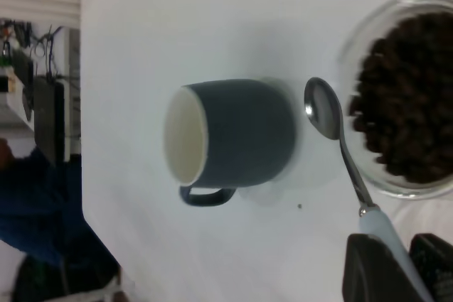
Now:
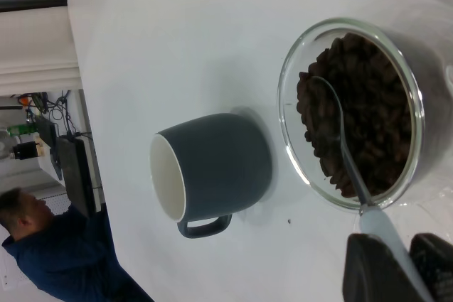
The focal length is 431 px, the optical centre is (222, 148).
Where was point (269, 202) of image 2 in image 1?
[282, 183]
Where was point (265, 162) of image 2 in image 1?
[289, 140]
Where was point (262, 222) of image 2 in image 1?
[268, 202]
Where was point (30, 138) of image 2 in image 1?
[2, 72]
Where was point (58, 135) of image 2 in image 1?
[36, 74]
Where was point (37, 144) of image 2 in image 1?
[9, 80]
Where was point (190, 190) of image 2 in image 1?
[210, 154]
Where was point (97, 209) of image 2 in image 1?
[65, 159]
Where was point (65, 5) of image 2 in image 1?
out of view
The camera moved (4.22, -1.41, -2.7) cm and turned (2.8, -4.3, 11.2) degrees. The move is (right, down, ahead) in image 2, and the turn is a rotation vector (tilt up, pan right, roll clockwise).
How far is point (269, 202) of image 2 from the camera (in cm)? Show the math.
Same point in image 1: (282, 183)
Lens distortion: small
Corrected for the turn = (282, 183) rotated by (-2.8, 4.3, -11.2) degrees = (323, 189)
Shift in x = 323 − 269 = 54 px
Pixels from centre = 323 − 222 = 101 px
Depth = (focal length × move right − pixels from centre × move ahead) ÷ shift = (431 × 4.22 − 101 × (-2.7)) ÷ 54 = (1818.82 − (-272.7)) ÷ 54 = 2091.52 ÷ 54 = 38.7 cm
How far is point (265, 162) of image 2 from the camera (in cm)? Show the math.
Same point in image 1: (289, 140)
Lens distortion: small
Corrected for the turn = (289, 140) rotated by (-2.8, 4.3, -11.2) degrees = (322, 145)
Shift in x = 322 − 265 = 57 px
Pixels from centre = 322 − 222 = 100 px
Depth = (focal length × move right − pixels from centre × move ahead) ÷ shift = (431 × 4.22 − 100 × (-2.7)) ÷ 57 = (1818.82 − (-270)) ÷ 57 = 2088.82 ÷ 57 = 36.6 cm
